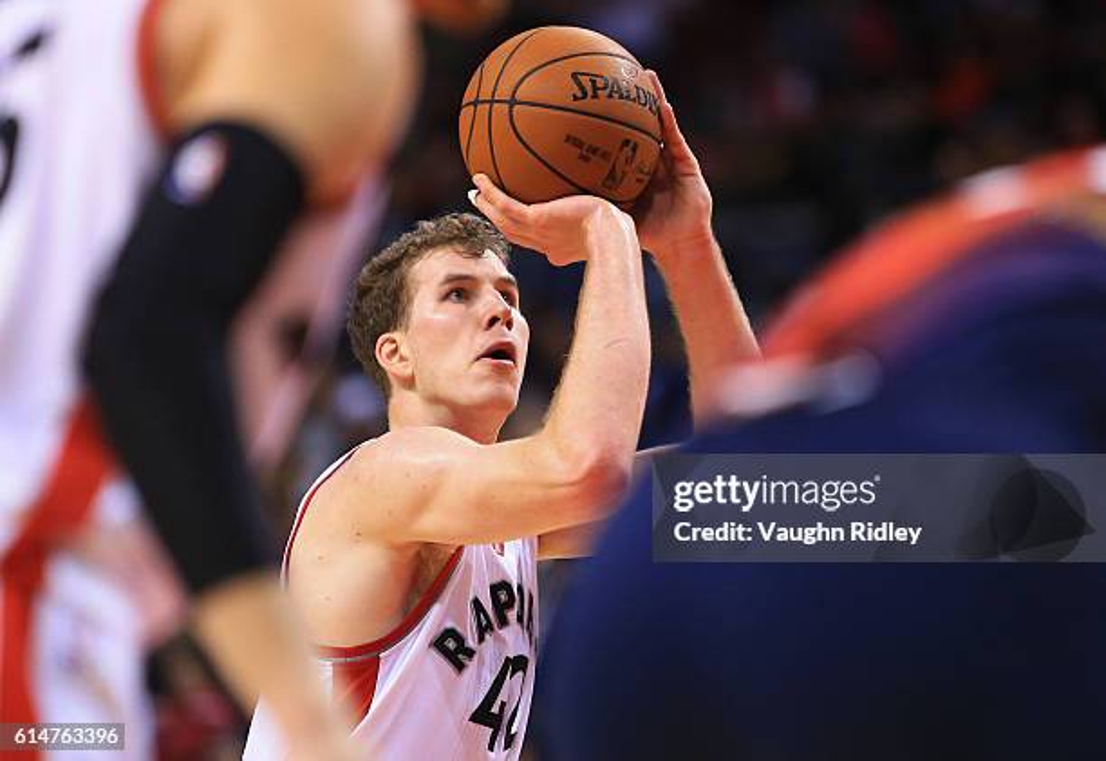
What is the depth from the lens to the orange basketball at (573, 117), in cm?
611.3
